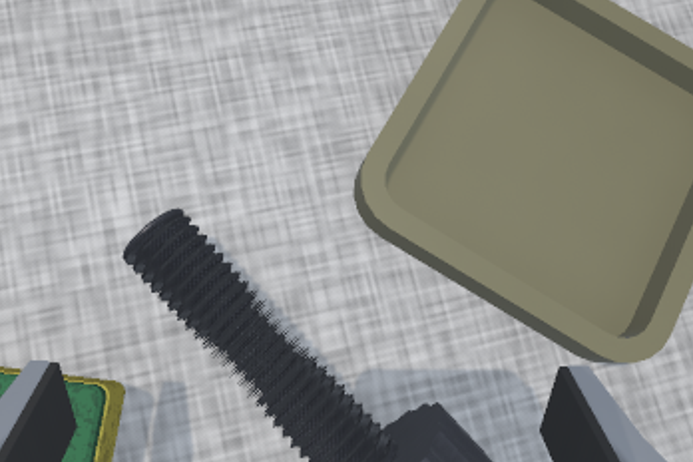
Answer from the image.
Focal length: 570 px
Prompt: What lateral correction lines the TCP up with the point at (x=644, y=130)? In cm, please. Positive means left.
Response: -11.1

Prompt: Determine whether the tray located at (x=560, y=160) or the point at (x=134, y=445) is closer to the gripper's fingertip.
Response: point at (x=134, y=445)

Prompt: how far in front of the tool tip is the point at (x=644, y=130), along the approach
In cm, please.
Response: 10.5

